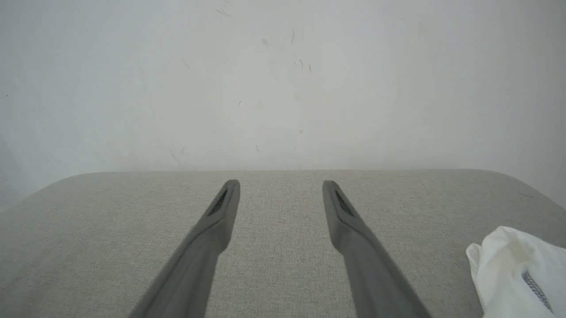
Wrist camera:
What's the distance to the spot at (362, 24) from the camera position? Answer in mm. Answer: 440 mm.
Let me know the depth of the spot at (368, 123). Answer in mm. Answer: 543 mm.
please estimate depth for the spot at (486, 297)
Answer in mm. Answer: 182 mm.
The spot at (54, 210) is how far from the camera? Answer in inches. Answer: 15 in.
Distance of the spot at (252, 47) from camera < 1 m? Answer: Yes.
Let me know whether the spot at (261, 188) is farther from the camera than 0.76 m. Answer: No.
